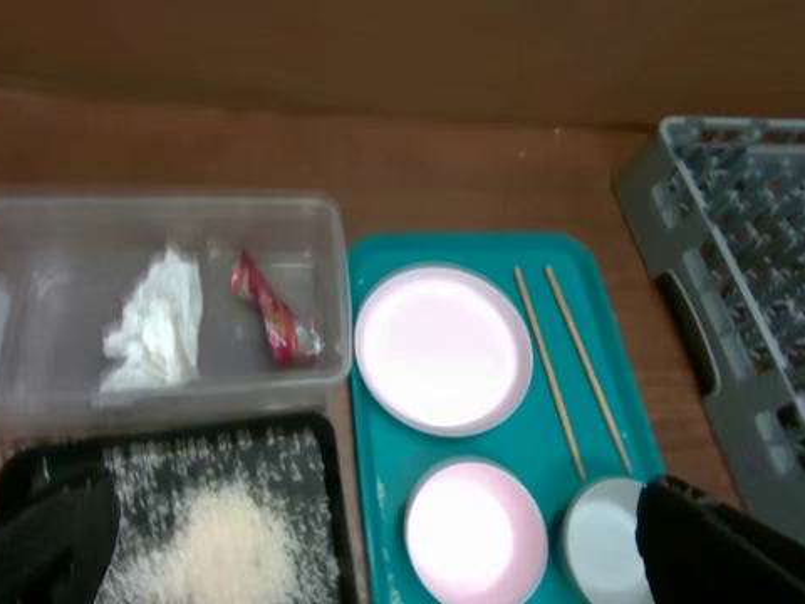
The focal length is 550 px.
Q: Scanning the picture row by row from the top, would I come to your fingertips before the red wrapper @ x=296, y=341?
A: no
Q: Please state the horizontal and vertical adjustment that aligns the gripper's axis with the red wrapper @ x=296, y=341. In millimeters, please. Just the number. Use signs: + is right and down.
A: [-80, 185]
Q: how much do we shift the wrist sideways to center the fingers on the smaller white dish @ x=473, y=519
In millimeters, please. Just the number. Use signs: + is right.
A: 83
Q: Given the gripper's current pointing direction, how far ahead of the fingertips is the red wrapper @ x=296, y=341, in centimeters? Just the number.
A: 37.4
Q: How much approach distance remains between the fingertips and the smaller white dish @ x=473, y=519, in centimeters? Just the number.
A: 27.9
